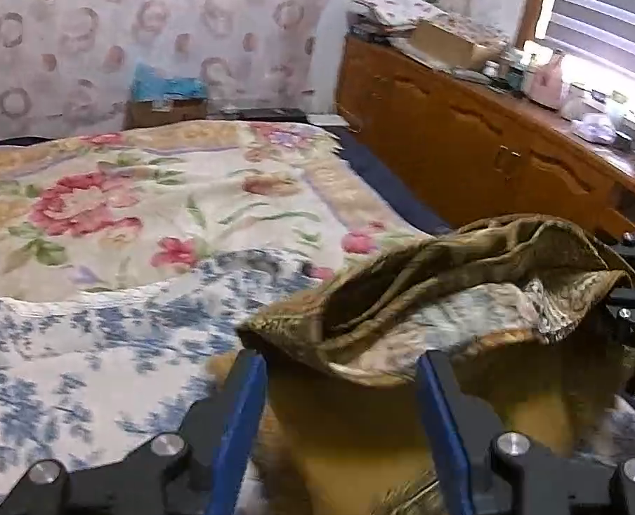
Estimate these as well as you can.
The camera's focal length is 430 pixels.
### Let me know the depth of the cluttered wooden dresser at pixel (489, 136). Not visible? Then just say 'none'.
Estimated at 1.381 meters.

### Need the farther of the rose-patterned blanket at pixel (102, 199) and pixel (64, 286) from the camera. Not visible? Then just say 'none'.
Probably the rose-patterned blanket at pixel (102, 199).

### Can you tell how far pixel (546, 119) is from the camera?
1.253 meters or so.

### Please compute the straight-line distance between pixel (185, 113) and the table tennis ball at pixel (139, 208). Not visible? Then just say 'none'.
none

